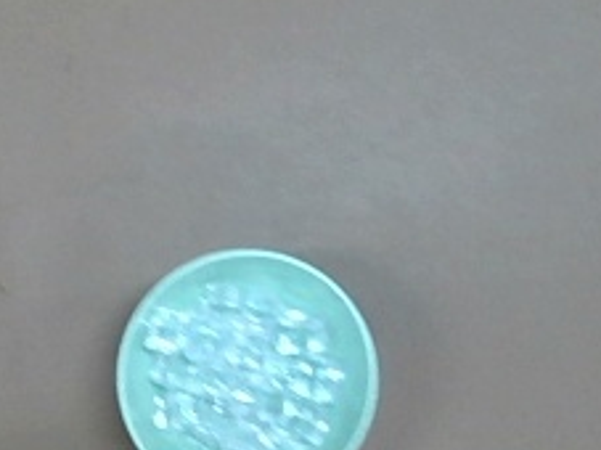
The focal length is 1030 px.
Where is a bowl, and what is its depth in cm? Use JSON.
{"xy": [152, 430], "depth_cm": 55.2}
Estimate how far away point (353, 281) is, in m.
0.579
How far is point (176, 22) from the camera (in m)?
0.571
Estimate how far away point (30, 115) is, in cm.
57.3
